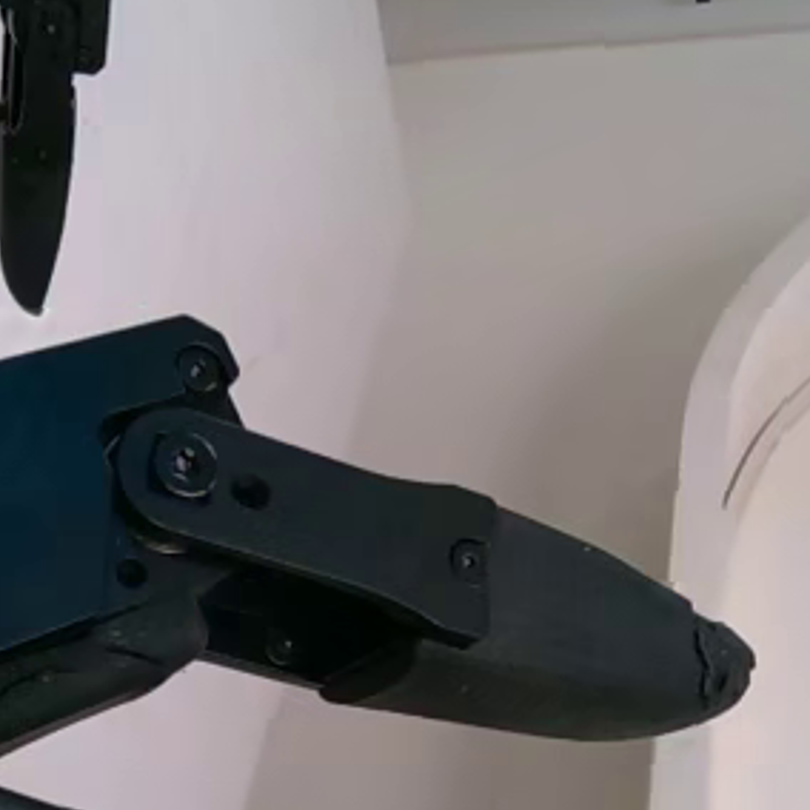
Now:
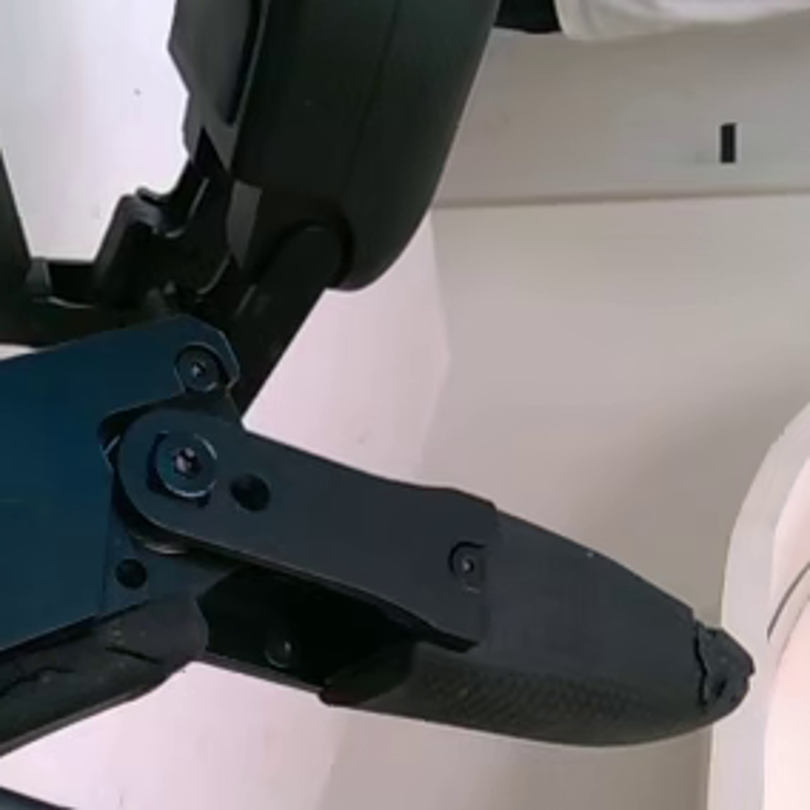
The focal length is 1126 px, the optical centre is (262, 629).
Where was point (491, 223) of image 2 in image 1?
[451, 72]
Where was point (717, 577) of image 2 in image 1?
[674, 442]
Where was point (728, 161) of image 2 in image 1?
[703, 0]
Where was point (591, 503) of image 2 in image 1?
[558, 361]
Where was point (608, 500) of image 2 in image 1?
[575, 358]
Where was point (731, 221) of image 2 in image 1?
[703, 64]
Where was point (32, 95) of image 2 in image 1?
out of view
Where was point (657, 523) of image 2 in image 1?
[623, 379]
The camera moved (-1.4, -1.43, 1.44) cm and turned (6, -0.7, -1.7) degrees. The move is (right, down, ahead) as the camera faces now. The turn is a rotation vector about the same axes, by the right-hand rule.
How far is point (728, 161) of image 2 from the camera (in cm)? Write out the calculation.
Same point in image 1: (703, 0)
Lens distortion: too large to triangulate
Depth ≈ 132.6 cm
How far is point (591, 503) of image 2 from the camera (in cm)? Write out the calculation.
Same point in image 1: (558, 361)
Lens distortion: small
Without the rotation = (558, 361) rotated by (-6, 0.7, 1.7) degrees = (573, 491)
Parallax in x = 573 − 591 = -18 px
Pixels from centre = 573 − 262 = 311 px
Depth = (focal length × move right − pixels from centre × move ahead) / parallax = (1126 × (-1.4) − 311 × 1.44) / (-18) = (-1576.4 − 447.84) / (-18) = -2024.24 / (-18) = 112.5 cm
